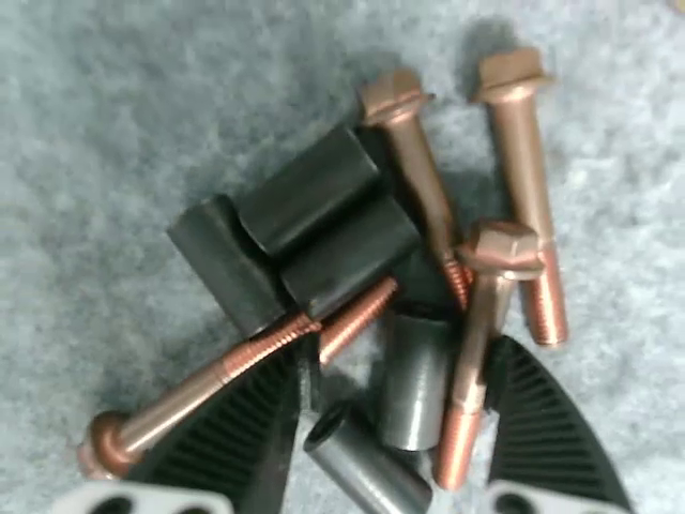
Can you tell how far the point at <150, 136> is from the camera (cm)? Roughly is fine.
About 13 cm

Measured from the camera, is the point at <506, 393> farther than the point at <143, 236>?
No

Which one is less deep in the scene, the point at <521, 474> or the point at <145, 20>?
The point at <521, 474>

What is the true 3D distance from the point at <143, 236> to the point at <145, 20> (cm)? Roughly is fine.
About 6 cm

How distant is the point at <602, 201> from the point at <521, 474> (cm)? Roughly is fine.
About 8 cm

Compute the norm of the vector from the point at <150, 136> to the point at <506, 393>. I need it in cm. Roughly is fine.
About 11 cm

How far is the point at <602, 201> from me, looking through this camera (cm)? Roughly is fine.
About 13 cm

what depth is the point at <500, 327> at
I need it in cm. Roughly is fine.
About 12 cm

